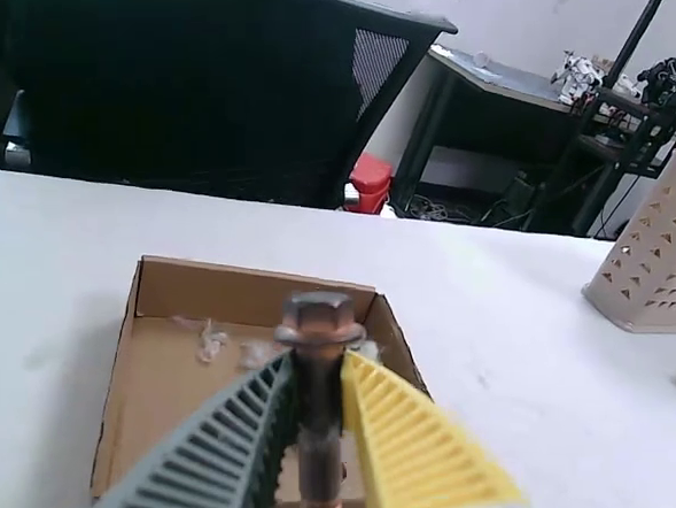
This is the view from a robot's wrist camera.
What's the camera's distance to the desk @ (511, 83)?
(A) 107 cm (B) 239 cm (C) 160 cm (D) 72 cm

C

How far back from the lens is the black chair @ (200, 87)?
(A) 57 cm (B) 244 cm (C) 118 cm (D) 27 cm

A

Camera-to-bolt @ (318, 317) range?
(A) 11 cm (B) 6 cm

A

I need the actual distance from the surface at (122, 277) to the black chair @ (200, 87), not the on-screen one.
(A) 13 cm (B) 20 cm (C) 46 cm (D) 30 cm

D

